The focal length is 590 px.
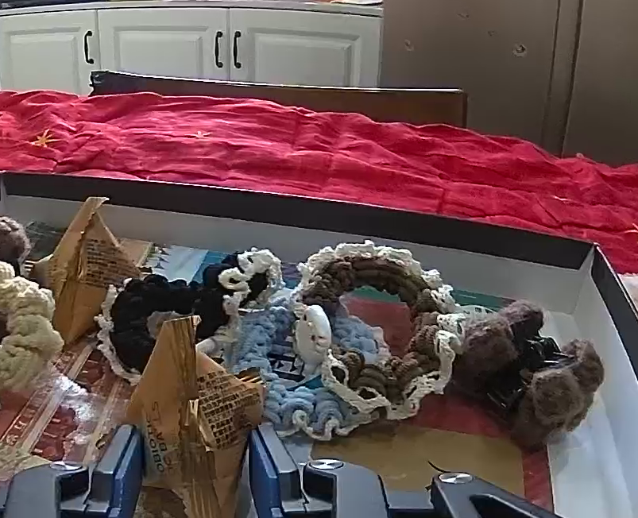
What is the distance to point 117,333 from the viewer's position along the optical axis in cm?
21.1

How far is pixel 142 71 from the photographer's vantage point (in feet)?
5.806

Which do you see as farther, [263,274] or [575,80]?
[575,80]

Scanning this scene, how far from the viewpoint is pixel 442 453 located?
190 millimetres

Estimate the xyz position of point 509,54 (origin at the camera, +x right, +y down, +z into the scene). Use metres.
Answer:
(0.441, -0.453, 1.227)

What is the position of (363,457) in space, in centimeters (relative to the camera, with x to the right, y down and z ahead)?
(1.6, 6.4, 18.6)

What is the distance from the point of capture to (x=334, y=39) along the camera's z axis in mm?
1631

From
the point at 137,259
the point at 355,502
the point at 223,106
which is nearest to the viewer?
the point at 355,502

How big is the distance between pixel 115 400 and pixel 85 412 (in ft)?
0.039

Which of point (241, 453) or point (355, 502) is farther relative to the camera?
point (241, 453)

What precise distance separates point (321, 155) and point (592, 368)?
27.6 cm

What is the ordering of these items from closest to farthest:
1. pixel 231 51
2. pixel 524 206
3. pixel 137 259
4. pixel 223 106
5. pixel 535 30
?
pixel 137 259 < pixel 524 206 < pixel 223 106 < pixel 535 30 < pixel 231 51

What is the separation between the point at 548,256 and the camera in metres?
0.275

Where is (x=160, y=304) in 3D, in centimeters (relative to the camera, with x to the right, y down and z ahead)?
(-6.2, 1.8, 22.5)

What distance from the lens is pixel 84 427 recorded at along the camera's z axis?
0.184 meters

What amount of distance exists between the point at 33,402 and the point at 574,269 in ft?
0.816

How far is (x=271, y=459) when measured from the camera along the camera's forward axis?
110mm

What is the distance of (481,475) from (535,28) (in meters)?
1.241

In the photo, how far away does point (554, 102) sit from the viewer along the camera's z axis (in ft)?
4.096

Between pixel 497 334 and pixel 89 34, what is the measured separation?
1.886 m

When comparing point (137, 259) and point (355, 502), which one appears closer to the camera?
point (355, 502)

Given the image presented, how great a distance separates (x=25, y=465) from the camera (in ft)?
0.541

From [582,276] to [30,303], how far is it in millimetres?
247
